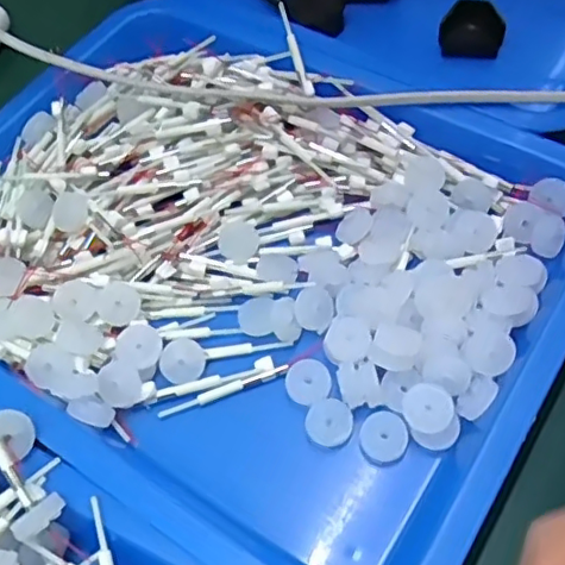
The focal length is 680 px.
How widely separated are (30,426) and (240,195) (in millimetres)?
159

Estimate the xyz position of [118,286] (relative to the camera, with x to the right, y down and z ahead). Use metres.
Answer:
(-0.081, 0.002, 0.339)

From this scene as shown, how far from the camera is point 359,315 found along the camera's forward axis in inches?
12.59

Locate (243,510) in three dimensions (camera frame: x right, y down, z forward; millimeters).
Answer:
(-17, 97, 292)

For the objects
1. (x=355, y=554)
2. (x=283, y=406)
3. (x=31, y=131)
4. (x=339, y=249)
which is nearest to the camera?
(x=355, y=554)

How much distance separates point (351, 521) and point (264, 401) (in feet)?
0.21

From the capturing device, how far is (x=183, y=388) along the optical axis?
321 mm

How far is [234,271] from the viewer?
35.1cm

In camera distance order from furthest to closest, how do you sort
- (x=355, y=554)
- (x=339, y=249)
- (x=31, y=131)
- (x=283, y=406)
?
1. (x=31, y=131)
2. (x=339, y=249)
3. (x=283, y=406)
4. (x=355, y=554)

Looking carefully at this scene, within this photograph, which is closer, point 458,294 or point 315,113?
point 458,294

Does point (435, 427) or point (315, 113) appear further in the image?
point (315, 113)

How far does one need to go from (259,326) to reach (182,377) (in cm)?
4.4

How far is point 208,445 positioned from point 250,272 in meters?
0.09

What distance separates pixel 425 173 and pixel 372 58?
80 millimetres

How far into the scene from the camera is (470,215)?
13.58 inches

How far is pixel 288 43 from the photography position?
1.257 ft

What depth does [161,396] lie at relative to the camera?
320 mm

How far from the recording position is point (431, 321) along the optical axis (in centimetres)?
31.3

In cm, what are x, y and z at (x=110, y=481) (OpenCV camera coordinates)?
(-6.9, 8.0, 27.7)

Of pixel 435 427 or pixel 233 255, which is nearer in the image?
pixel 435 427

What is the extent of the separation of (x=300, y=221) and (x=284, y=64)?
96 mm

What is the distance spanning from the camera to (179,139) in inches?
15.12

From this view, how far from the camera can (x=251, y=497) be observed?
0.29m
